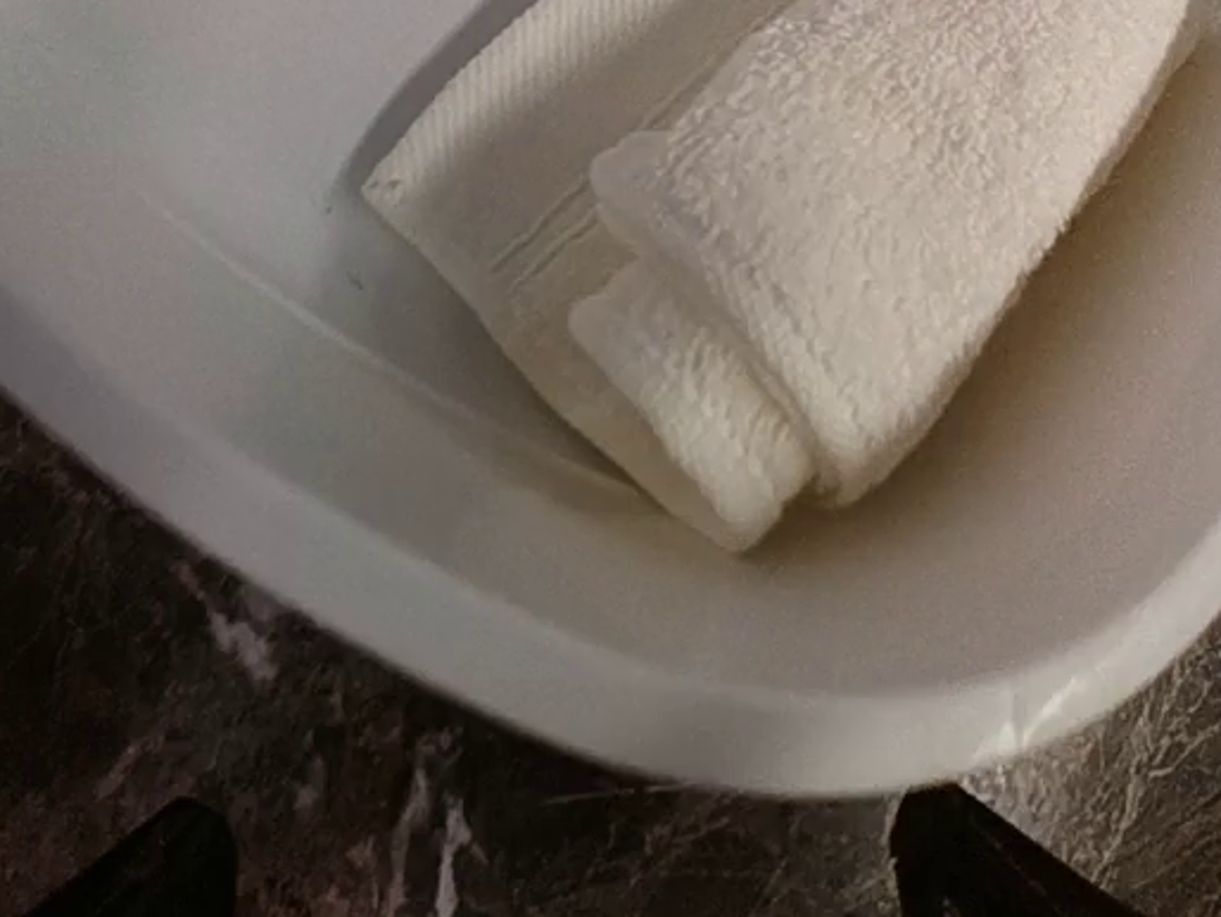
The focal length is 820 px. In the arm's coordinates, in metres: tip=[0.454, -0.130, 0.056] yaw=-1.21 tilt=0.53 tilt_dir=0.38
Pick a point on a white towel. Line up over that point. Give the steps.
White towel: pixel (849, 205)
Where the gripper would land: (568, 751)
Error right in the image: about 0.032 m
Error up in the image: about 0.074 m
Image right, in the arm's axes = (cos(yaw), sin(yaw)) = (cos(-1.21), sin(-1.21)) = (0.353, -0.936)
Image up, in the arm's axes = (-sin(yaw), cos(yaw)) = (0.936, 0.353)
Move = error right * image right + error up * image up = 0.032 * (0.353, -0.936) + 0.074 * (0.936, 0.353) = (0.081, -0.004) m
New position = tip + move = (0.454, -0.130) + (0.081, -0.004) = (0.535, -0.134) m
Length of the move = sqrt(0.081^2 + (-0.004)^2) = 0.081 m
Already lined up (within 0.02 m)? 0.081 >= 0.02, so no
